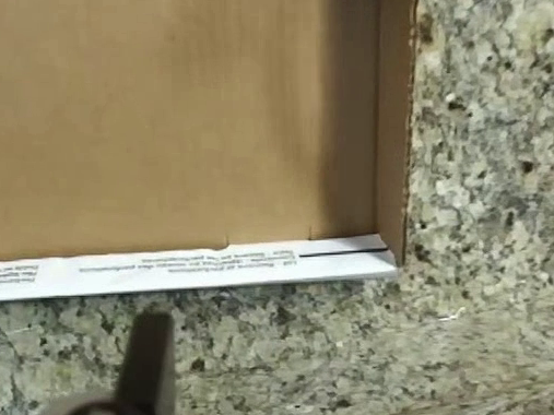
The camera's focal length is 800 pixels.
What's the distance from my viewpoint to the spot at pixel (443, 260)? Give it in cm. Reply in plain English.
The spot at pixel (443, 260) lies at roughly 44.6 cm from the camera.
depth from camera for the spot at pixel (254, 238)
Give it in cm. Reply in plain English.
Looking through the camera, the spot at pixel (254, 238) is about 42.7 cm away.
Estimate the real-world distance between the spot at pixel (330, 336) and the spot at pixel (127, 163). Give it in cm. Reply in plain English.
The distance of the spot at pixel (330, 336) from the spot at pixel (127, 163) is about 15.3 cm.
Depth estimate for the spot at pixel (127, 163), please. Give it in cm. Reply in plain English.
Seen from the camera, the spot at pixel (127, 163) lies at a depth of 40.4 cm.
